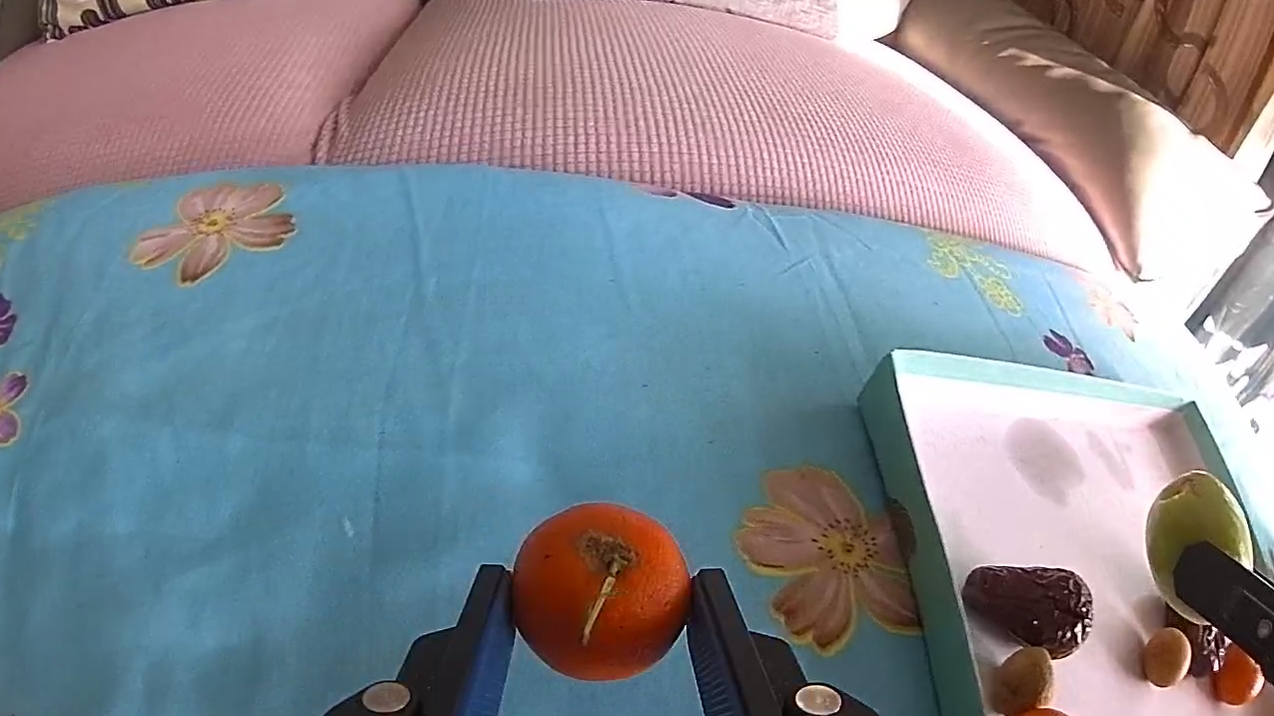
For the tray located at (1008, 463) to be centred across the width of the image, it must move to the left.
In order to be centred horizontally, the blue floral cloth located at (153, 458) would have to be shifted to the right.
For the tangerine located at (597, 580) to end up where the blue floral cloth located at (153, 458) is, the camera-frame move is 15.8 cm to the left, 1.5 cm up and 7.1 cm forward.
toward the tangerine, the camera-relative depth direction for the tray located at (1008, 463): closer
